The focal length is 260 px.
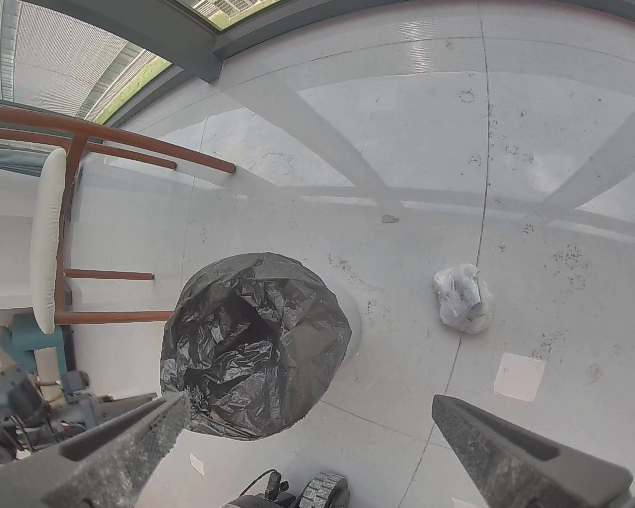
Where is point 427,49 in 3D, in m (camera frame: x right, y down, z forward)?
(0.224, -0.421, 0.428)

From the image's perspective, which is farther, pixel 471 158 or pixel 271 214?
pixel 271 214

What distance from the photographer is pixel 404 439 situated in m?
0.41

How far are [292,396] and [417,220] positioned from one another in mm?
346

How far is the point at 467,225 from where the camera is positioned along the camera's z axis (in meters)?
0.39

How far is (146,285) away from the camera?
929 millimetres

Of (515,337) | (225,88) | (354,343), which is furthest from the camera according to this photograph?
(225,88)

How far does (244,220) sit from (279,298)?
0.43 meters

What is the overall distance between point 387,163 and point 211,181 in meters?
0.52

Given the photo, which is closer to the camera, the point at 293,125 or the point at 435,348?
the point at 435,348

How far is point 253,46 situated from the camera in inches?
26.93

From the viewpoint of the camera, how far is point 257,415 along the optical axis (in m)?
0.28

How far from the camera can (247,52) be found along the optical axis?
700 mm

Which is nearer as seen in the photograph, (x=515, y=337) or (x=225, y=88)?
(x=515, y=337)

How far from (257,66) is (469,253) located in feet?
2.48

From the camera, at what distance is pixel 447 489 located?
34.9 centimetres

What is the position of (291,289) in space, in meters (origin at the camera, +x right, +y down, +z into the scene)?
(-0.028, 0.037, 0.270)

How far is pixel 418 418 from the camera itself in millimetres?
401

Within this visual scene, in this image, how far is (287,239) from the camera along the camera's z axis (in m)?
0.57

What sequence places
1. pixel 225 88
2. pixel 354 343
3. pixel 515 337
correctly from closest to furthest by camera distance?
pixel 515 337 → pixel 354 343 → pixel 225 88

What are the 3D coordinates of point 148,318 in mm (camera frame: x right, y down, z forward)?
(-417, 152, 547)

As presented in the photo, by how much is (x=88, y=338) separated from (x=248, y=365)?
2.15 m

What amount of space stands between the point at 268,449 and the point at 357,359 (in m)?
0.40
